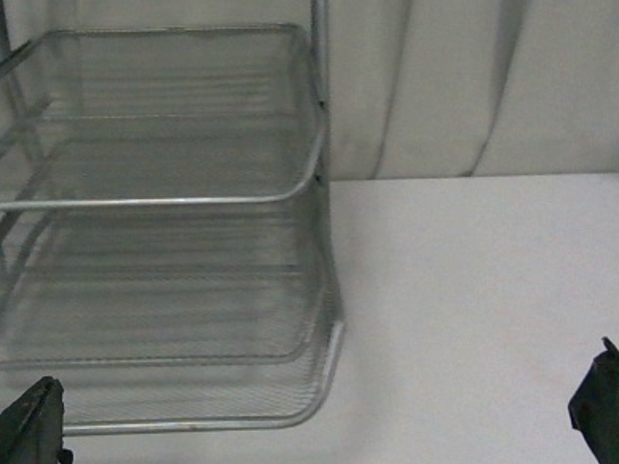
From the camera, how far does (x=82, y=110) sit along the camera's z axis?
658 mm

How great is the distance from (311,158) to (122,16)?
1.144ft

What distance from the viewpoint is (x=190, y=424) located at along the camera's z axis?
11.79 inches

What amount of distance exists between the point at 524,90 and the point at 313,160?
1.336ft

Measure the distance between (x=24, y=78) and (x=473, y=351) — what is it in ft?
1.55

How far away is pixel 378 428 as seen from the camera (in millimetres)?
433

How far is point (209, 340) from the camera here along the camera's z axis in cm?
50.0

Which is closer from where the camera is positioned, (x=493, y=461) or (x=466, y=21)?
(x=493, y=461)

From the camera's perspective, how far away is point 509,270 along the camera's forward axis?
0.61 meters

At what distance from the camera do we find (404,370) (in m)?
0.48

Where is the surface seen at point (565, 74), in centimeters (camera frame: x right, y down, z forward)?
(26.4, -16.4, 68.7)

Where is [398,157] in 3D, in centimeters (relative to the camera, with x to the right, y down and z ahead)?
(9.9, -8.5, 73.9)

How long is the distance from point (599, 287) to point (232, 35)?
418 mm

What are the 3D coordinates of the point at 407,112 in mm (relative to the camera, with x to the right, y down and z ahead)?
(105, -130, 706)

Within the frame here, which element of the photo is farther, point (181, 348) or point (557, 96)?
point (557, 96)

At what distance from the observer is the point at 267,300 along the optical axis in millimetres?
548

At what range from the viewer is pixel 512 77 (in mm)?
689

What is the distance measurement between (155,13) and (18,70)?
144 mm

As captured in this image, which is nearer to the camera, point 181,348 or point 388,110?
point 181,348

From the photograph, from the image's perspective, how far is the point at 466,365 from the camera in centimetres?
49.1

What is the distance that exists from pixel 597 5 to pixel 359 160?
0.909ft

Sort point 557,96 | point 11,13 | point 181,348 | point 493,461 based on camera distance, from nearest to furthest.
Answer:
point 493,461, point 181,348, point 11,13, point 557,96

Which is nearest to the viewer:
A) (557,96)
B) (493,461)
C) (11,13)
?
(493,461)
